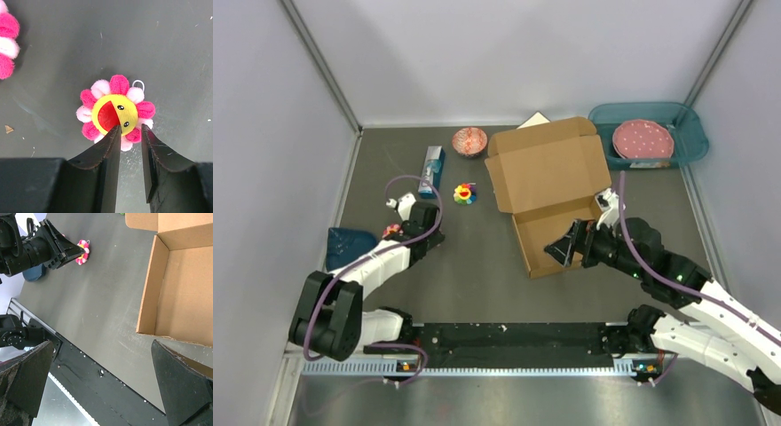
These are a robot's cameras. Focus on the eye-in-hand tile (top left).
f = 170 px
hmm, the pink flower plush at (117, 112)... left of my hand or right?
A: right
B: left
B

